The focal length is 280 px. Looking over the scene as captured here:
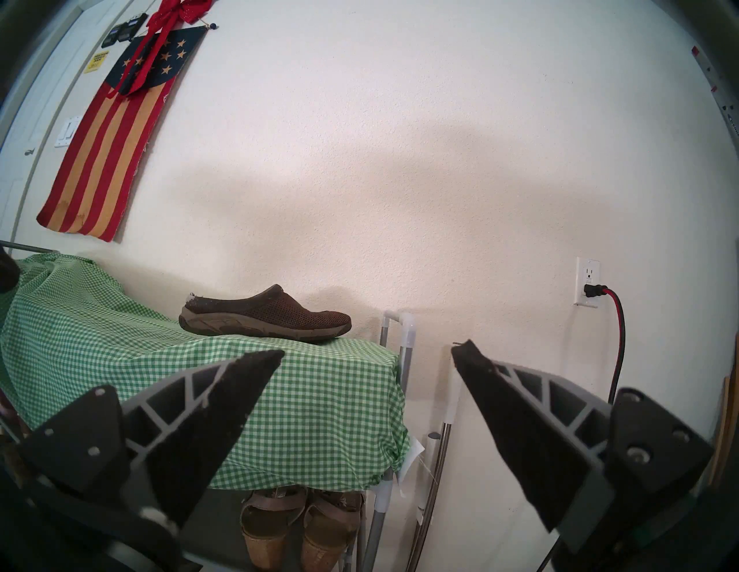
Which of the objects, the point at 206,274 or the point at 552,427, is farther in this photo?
the point at 206,274

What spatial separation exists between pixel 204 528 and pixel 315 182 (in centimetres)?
67.1

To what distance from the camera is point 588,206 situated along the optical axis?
626 millimetres

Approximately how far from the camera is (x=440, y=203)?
0.623m

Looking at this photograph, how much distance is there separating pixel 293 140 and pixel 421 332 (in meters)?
0.531

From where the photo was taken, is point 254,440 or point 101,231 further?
point 101,231

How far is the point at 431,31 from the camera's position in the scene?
69.0 cm

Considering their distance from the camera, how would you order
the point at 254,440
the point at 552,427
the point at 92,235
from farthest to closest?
the point at 92,235 > the point at 254,440 > the point at 552,427

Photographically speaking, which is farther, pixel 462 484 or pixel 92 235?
pixel 92 235

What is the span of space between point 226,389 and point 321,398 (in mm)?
186

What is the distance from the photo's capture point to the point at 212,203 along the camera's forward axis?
62.4 centimetres

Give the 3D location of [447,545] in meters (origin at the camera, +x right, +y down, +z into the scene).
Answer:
(0.184, 0.600, 0.527)

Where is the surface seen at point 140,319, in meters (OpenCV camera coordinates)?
(-0.395, 0.070, 0.446)

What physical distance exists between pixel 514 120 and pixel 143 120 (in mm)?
988

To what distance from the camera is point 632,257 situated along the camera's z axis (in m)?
0.611

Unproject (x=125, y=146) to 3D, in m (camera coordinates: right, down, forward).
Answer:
(-0.651, -0.364, 0.640)

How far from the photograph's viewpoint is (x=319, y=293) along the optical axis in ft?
1.957

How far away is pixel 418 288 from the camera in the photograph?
599 mm

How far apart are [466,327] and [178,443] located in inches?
23.29

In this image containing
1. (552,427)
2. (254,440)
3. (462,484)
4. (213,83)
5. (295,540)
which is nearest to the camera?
(552,427)

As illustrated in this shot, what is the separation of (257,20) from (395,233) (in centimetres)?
79.1

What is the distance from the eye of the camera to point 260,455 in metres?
0.235

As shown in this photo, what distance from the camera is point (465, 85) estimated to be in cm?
66.5
